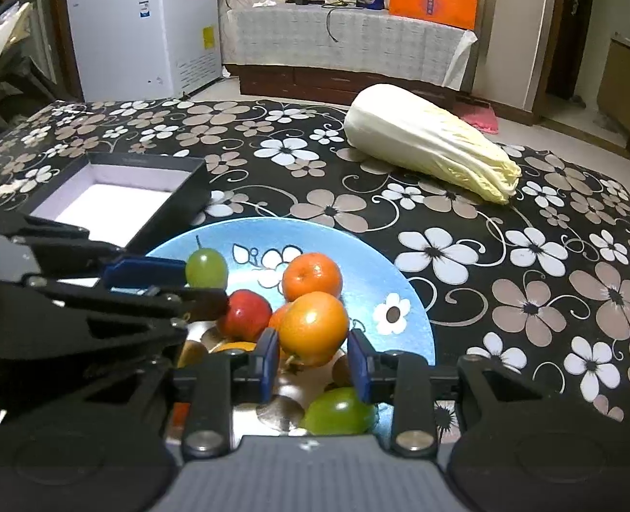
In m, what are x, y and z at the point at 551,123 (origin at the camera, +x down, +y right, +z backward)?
(-0.864, 1.565, -1.879)

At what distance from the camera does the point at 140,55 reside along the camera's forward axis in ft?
5.191

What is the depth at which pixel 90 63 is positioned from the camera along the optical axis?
1675 millimetres

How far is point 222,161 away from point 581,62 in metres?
3.462

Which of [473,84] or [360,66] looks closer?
[360,66]

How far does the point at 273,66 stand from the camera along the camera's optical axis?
169.7cm

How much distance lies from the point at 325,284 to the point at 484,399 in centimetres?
15.7

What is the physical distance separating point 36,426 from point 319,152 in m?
0.410

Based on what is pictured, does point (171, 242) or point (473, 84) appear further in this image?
point (473, 84)

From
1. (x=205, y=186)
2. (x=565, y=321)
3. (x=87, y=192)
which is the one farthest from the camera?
(x=87, y=192)

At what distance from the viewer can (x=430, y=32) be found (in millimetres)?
1330

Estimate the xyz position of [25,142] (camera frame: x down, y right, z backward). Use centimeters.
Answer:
(-21.3, -55.2, -49.1)

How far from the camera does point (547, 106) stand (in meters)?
2.084

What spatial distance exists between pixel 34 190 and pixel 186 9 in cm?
174.9

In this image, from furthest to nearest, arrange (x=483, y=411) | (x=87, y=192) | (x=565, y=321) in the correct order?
(x=87, y=192), (x=565, y=321), (x=483, y=411)

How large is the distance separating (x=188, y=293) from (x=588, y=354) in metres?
0.288

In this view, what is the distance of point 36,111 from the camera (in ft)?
3.547

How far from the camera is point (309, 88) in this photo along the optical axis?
5.661 feet

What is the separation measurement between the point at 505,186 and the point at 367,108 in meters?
0.168

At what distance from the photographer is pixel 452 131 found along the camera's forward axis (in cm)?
33.9

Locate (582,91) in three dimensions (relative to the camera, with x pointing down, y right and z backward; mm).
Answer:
(-1493, 2470, -2343)

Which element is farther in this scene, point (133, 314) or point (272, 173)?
point (272, 173)

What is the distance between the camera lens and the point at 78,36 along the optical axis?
1550 mm
